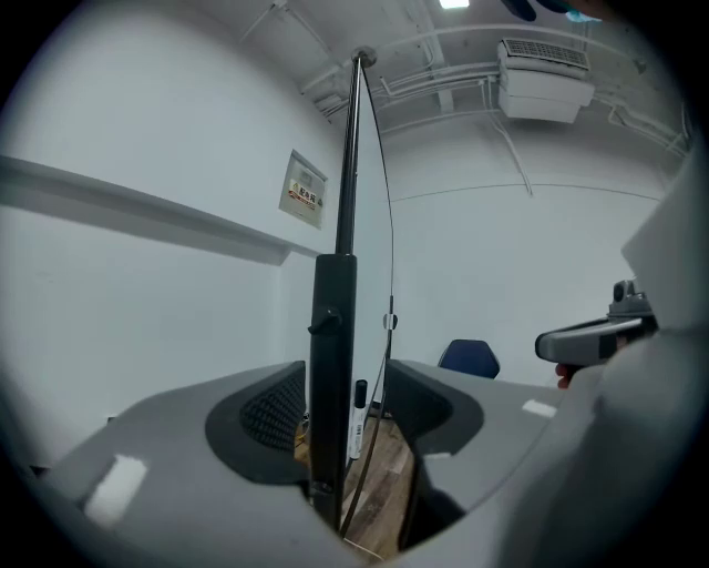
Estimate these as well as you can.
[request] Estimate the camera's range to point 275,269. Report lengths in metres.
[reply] 1.155
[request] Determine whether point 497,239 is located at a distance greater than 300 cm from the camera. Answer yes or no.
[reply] No.
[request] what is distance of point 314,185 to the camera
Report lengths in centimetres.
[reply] 134.3
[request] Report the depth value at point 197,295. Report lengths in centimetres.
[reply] 69.6
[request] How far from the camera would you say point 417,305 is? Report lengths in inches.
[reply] 55.7
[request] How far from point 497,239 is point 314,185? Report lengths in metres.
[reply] 1.648
